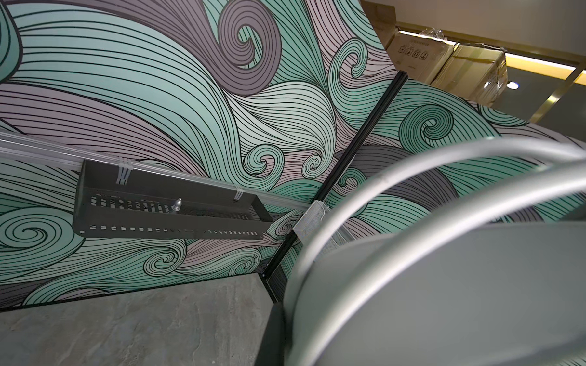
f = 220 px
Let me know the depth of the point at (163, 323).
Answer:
about 608 millimeters
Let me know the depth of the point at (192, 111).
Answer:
about 481 millimeters
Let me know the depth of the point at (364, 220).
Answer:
about 806 millimeters
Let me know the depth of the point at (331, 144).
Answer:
about 809 millimeters
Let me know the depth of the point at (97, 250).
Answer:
about 532 millimeters
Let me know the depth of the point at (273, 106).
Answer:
about 586 millimeters
